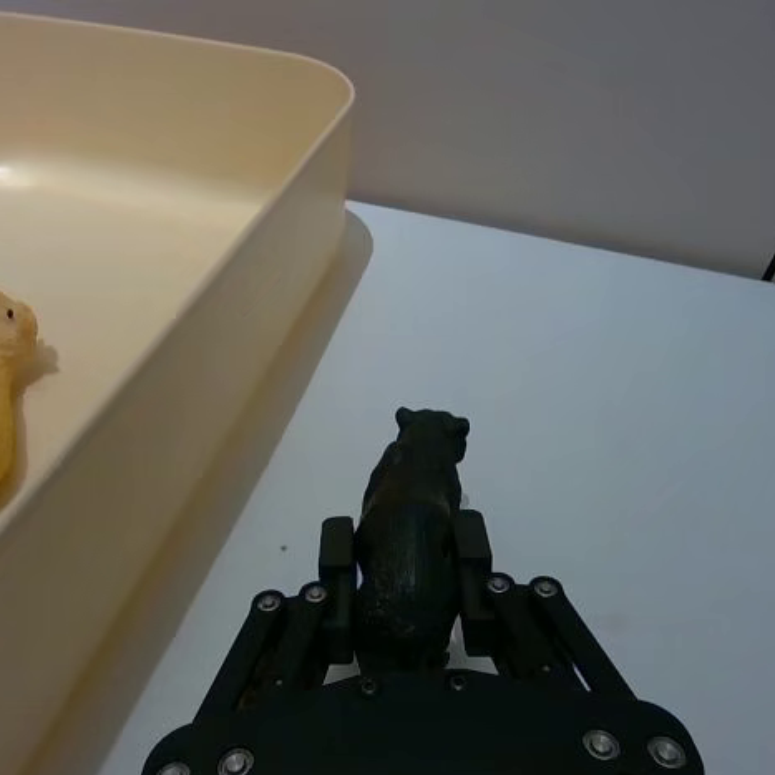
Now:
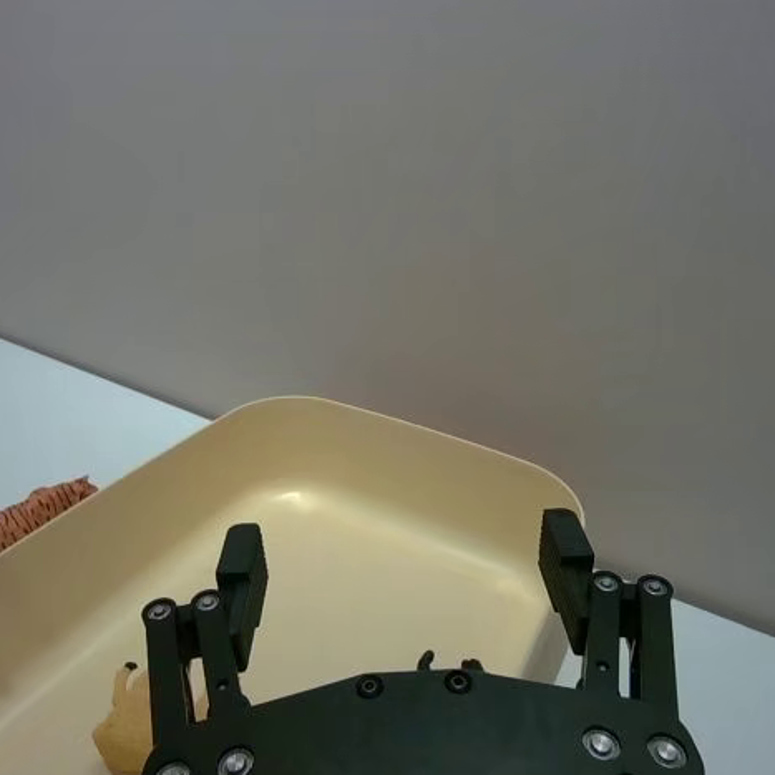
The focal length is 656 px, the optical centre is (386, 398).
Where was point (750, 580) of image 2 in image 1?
[557, 179]
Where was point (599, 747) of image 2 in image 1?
on the gripper
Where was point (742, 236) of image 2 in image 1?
out of view
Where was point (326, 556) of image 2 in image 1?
[47, 229]
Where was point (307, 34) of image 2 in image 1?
out of view
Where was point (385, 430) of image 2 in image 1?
[96, 47]
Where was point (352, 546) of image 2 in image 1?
[84, 216]
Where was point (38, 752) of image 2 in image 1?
out of view
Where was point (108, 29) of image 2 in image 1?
out of view
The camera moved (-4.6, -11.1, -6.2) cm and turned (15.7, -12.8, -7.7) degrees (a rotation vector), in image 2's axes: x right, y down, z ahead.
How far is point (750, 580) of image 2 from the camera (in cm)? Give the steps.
Same point in image 1: (557, 179)
Lens distortion: small
Corrected for the turn = (557, 179) rotated by (-15.7, 12.8, 7.7) degrees = (731, 391)
Parallax in y = 391 - 580 = -189 px
Pixels from centre = 391 - 398 = -7 px
Depth = (focal length * move down - pixels from centre * move ahead) / parallax = (656 * (-11.1) - (-7) * (-6.2)) / (-189) = (-7281.6 - 43.4) / (-189) = -7325 / (-189) = 38.8 cm
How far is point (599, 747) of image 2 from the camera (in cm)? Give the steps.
Same point in image 1: it moves with the camera, so can't triangulate
Depth by eye ≈ 10.4 cm
